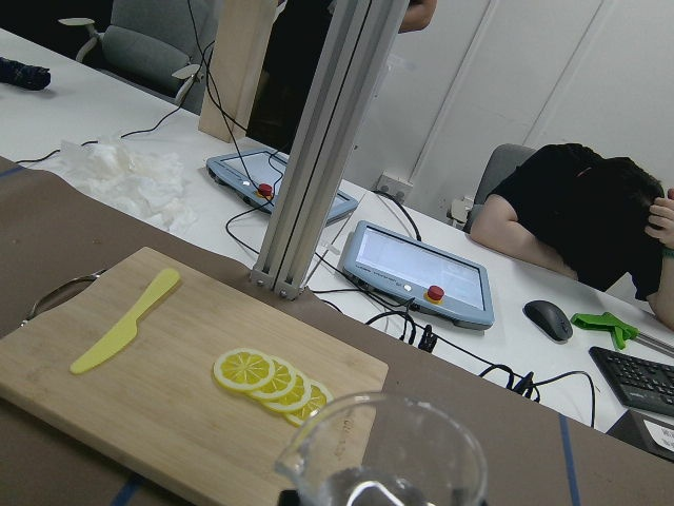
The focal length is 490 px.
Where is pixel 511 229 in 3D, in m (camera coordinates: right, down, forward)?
(0.430, -0.055, 1.211)

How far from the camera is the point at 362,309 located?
0.842 meters

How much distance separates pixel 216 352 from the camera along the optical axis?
0.494 metres

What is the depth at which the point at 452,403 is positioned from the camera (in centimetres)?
57.4

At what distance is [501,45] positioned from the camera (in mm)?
2158

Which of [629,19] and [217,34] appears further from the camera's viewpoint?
[629,19]

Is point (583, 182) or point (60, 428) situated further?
point (583, 182)

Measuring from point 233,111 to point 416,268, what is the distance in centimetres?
62.1

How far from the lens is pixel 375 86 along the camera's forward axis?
0.491 meters

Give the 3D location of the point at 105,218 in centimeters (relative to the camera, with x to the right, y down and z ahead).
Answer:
(-30.8, -4.3, 64.5)

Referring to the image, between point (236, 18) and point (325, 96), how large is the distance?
75.3 cm

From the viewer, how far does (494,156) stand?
178.7cm

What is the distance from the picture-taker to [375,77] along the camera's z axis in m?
0.482

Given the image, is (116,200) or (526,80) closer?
(116,200)

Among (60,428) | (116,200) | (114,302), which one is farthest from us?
(116,200)

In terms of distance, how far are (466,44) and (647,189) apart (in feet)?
4.313

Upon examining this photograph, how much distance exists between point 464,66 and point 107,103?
5.270ft

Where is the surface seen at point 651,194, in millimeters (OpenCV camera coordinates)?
(738, -134, 1145)

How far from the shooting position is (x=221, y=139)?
1.255 metres

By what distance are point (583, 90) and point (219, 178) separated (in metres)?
1.829

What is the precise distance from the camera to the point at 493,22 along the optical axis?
2.129 metres

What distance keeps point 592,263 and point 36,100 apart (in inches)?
54.57

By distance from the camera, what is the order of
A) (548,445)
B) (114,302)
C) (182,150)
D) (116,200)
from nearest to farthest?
1. (114,302)
2. (548,445)
3. (116,200)
4. (182,150)
